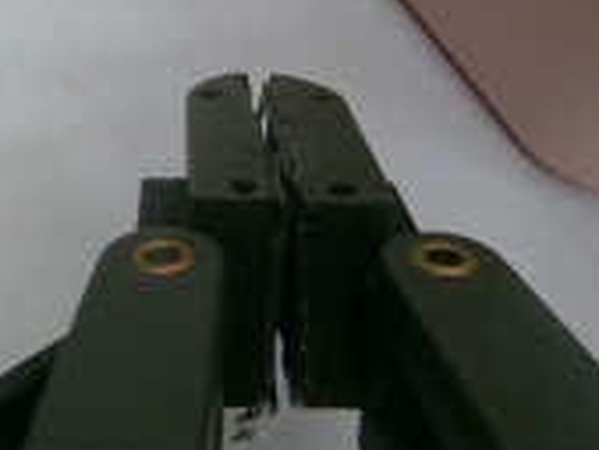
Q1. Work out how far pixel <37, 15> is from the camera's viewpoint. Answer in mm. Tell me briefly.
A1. Pixel <37, 15> sits 156 mm from the camera.

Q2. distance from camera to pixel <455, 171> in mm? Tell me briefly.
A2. The range from the camera to pixel <455, 171> is 159 mm.

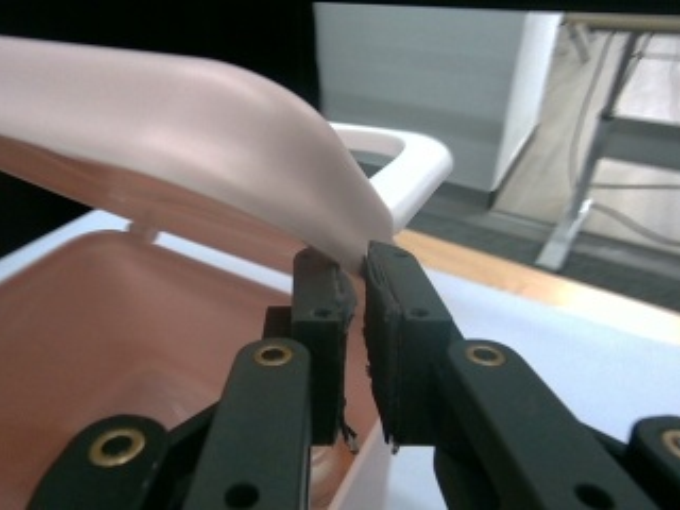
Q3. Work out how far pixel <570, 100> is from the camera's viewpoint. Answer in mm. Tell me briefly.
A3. Pixel <570, 100> sits 2691 mm from the camera.

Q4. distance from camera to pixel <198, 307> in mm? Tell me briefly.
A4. The range from the camera to pixel <198, 307> is 278 mm.

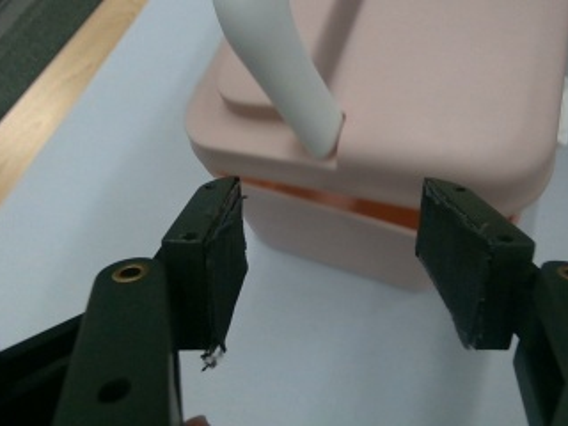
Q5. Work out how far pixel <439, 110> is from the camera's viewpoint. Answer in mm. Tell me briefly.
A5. Pixel <439, 110> sits 136 mm from the camera.

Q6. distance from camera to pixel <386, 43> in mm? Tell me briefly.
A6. The range from the camera to pixel <386, 43> is 158 mm.

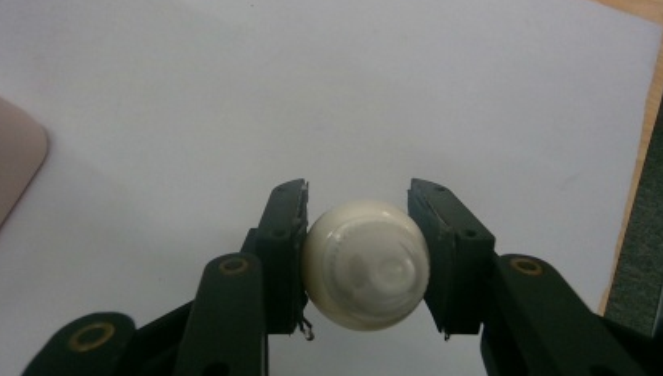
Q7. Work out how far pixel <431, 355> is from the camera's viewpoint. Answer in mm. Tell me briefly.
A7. Pixel <431, 355> sits 184 mm from the camera.

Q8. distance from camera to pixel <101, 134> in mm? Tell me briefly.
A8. The range from the camera to pixel <101, 134> is 200 mm.

